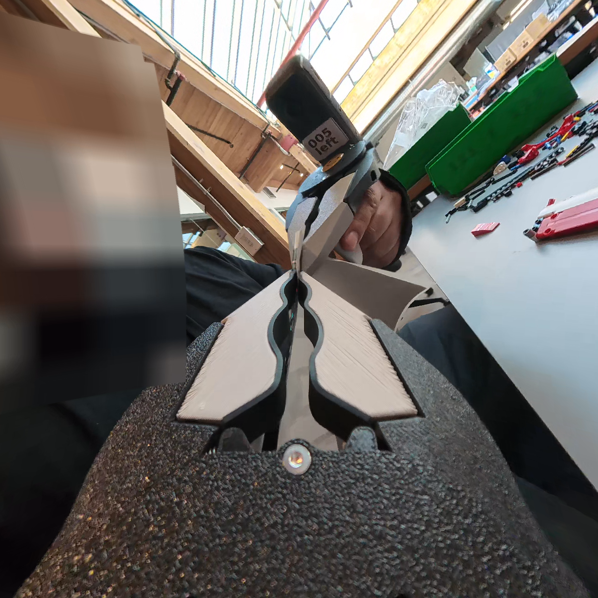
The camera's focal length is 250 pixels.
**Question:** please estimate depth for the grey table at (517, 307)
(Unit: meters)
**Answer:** The depth is 0.214 meters.

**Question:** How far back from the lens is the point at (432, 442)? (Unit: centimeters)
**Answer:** It's 5.8 centimeters away.

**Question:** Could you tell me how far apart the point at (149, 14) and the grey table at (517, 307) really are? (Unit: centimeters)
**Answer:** About 477.2 centimeters.

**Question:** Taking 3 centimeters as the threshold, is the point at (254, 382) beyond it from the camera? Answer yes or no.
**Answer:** yes

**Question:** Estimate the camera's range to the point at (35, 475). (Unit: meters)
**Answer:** The depth is 0.194 meters.

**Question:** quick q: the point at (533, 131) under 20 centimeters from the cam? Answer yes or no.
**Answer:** no

